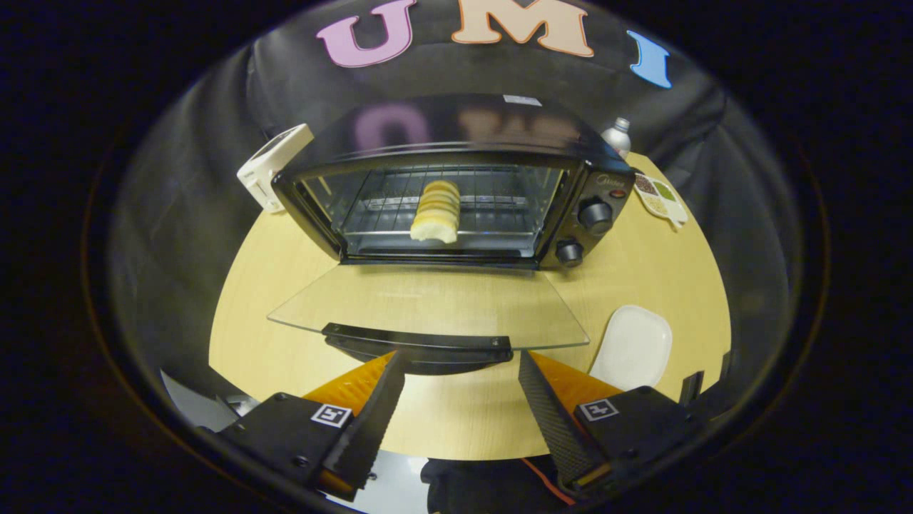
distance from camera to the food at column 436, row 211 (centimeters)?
Approximately 23.9 centimeters.
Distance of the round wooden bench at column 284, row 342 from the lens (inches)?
10.3 inches from the camera.
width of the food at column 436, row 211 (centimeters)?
Around 4.6 centimeters across.
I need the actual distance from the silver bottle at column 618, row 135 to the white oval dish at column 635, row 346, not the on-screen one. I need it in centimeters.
I'd say 39.8 centimeters.
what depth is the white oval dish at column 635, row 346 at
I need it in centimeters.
It's about 23.8 centimeters away.
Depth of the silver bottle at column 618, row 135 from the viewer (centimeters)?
It's 27.8 centimeters away.
